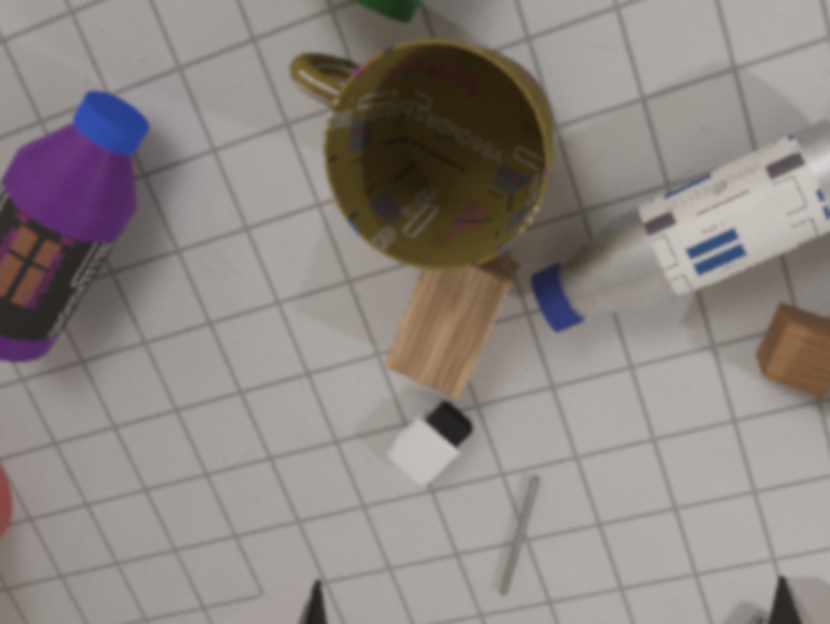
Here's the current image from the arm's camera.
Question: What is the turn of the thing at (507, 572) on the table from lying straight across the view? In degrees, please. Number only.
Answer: 79

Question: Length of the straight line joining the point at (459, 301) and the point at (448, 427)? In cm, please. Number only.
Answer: 7.8

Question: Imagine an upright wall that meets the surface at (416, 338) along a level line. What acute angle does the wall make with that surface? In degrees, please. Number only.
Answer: 90

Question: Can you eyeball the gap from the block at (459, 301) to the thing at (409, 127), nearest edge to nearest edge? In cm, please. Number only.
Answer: 1.3

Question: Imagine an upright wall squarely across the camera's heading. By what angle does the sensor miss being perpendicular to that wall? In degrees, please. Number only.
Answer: 23

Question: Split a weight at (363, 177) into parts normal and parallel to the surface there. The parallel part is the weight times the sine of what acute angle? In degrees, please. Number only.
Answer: 86

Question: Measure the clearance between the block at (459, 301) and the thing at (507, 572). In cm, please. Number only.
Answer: 6.4

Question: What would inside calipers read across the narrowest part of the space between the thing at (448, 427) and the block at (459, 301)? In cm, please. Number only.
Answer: 1.7

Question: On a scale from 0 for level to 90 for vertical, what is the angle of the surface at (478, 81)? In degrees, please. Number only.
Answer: 0

